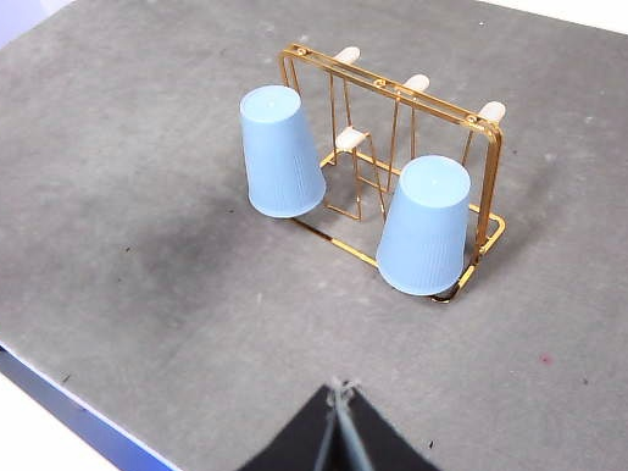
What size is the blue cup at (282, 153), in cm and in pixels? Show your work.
True span: about 12.3 cm
Edge pixels: (274, 86), (290, 217)
Span in pixels = sqrt((290 - 274)^2 + (217 - 86)^2) = 132 px
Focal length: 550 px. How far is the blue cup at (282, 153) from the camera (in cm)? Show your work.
Distance from the camera = focal length * true span / span in pixels = 550 * 12.3 / 132 = 51.2 cm
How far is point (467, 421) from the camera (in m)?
0.473
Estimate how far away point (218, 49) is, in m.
0.808
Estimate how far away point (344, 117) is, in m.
0.703
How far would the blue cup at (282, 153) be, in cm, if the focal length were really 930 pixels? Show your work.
Distance from the camera = focal length * true span / span in pixels = 930 * 12.3 / 132 = 86.7 cm
